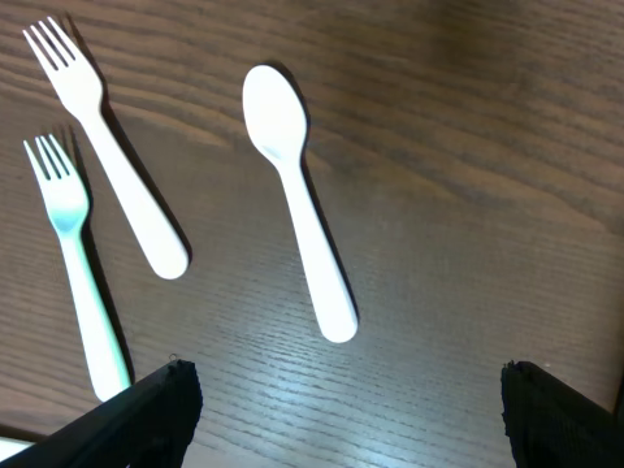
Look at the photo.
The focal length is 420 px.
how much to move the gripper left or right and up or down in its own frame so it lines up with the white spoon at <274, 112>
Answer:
left by 1.5 inches and up by 1.2 inches
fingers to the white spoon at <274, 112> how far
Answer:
7.0 inches
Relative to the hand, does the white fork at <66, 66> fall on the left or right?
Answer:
left
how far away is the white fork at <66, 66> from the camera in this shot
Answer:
9.5 inches
